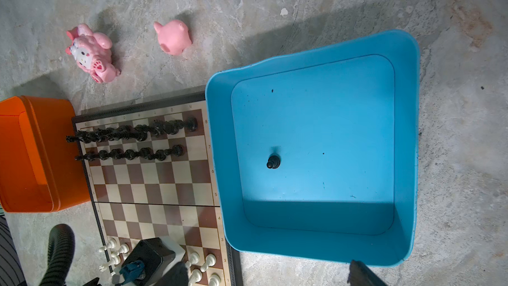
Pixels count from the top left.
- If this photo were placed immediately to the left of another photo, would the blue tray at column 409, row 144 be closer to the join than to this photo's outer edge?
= yes
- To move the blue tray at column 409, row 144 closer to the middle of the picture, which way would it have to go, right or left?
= left
